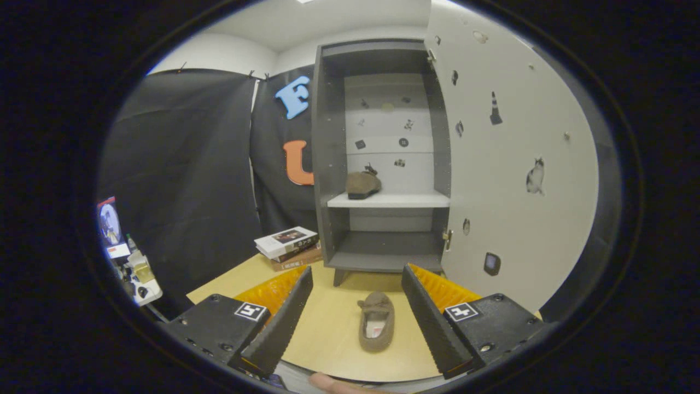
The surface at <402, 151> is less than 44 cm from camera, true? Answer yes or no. No
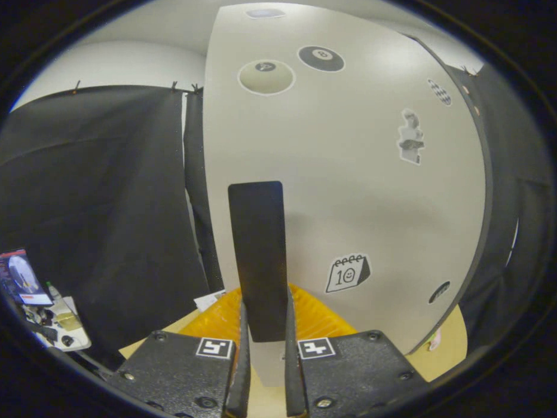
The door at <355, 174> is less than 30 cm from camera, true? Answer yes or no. Yes
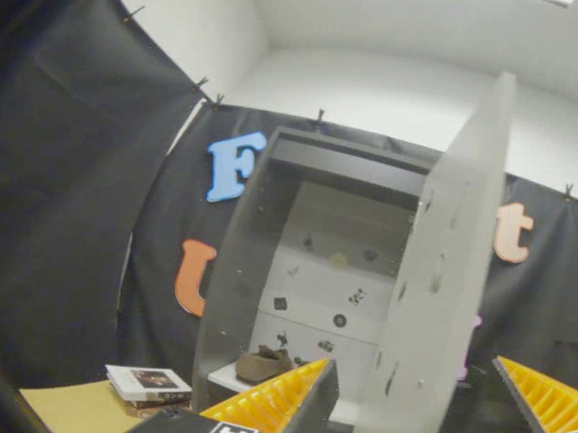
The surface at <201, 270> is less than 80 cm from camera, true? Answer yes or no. No
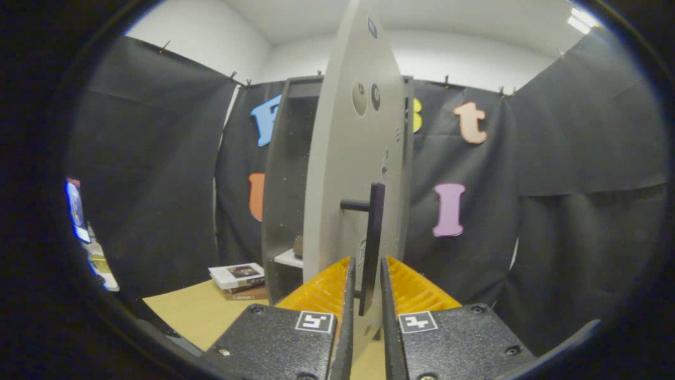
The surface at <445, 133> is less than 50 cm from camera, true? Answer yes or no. No
